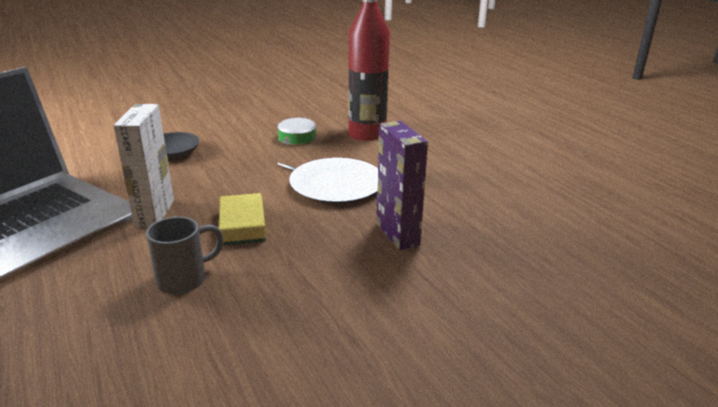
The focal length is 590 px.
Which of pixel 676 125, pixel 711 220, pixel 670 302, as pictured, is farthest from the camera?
pixel 676 125

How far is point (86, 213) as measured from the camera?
1.013 m

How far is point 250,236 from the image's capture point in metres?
0.952

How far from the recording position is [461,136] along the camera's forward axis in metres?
1.359

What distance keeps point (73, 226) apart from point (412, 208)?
558mm

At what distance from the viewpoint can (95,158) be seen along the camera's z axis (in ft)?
4.046

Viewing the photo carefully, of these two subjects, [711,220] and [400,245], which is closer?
[400,245]

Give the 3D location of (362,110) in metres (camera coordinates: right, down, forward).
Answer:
(0.008, -0.203, 1.295)

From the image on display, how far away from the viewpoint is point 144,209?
98.0 cm

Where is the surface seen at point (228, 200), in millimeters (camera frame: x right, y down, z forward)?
(-225, -5, 1017)

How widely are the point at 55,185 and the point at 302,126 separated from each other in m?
0.505

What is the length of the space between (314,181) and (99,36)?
141.3 cm

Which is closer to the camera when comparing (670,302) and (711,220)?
(670,302)

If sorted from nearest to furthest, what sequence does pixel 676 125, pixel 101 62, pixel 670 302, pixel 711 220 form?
1. pixel 670 302
2. pixel 711 220
3. pixel 676 125
4. pixel 101 62

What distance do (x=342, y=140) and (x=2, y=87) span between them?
26.04 inches

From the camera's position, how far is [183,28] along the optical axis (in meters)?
2.244

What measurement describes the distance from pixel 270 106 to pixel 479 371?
3.248 ft

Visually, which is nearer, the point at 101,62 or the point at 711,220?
the point at 711,220

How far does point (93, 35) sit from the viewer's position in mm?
2137

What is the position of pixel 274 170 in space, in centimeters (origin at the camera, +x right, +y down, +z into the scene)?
(-17.0, -6.6, 119.1)

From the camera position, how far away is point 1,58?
186.8 cm

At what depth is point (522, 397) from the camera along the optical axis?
684mm

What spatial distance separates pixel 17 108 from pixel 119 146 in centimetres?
28.9
